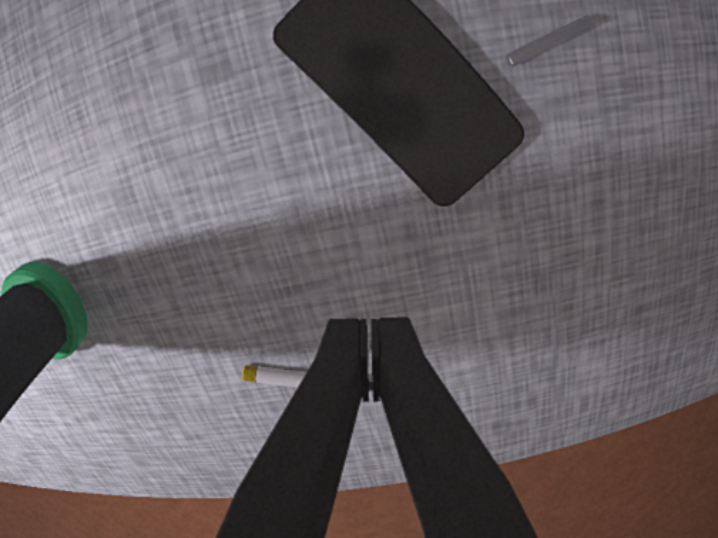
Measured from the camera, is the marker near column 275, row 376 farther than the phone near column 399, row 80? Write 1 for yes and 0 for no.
1
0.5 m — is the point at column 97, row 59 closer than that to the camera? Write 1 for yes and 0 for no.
1
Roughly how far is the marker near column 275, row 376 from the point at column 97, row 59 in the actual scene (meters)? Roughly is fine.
0.27
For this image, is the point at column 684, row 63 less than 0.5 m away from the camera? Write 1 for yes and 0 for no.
1
